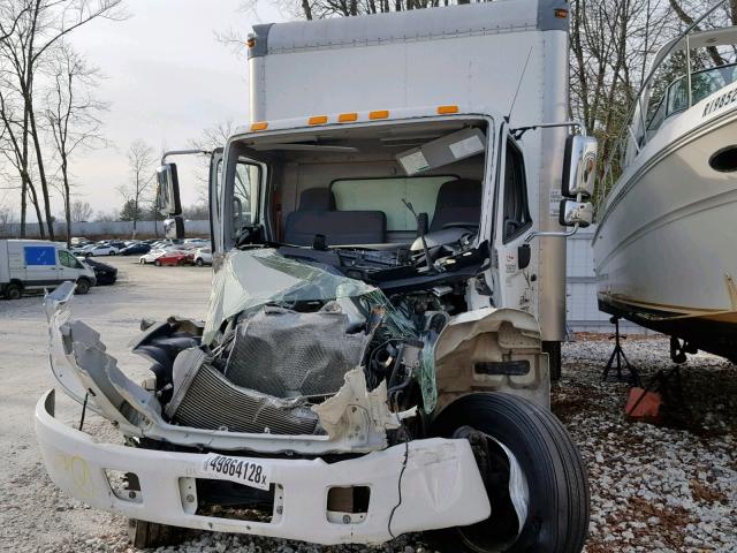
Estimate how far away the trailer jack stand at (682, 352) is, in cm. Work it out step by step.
Endpoints: (669, 350), (698, 350)
Actual size ≈ 31.4 cm
Size in pixels = 698 − 669 = 29 px
Focal length ≈ 610 px
Distance from the camera = focal length × actual size ÷ size in pixels = 610 × 31.4 ÷ 29 = 660.5 cm
